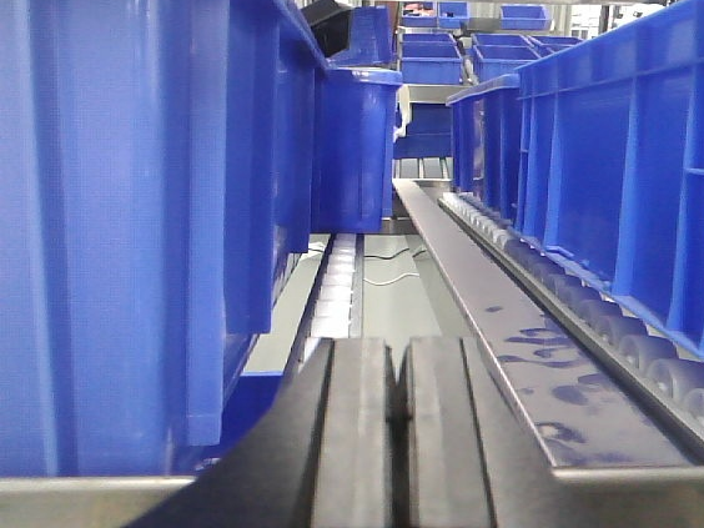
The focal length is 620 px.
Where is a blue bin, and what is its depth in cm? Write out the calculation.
Pixel: (356, 104)
Edges: (346, 231), (361, 69)
Span in pixels = √((361 − 346)² + (231 − 69)²) = 163 px
Physical span ≈ 17.9 cm
Distance from the camera = focal length × physical span ÷ span in pixels = 620 × 17.9 ÷ 163 = 68.1 cm
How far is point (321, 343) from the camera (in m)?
0.104
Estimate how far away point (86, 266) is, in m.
0.176
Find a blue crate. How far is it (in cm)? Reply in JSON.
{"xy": [151, 121], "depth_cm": 17.4}
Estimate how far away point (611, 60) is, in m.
0.385
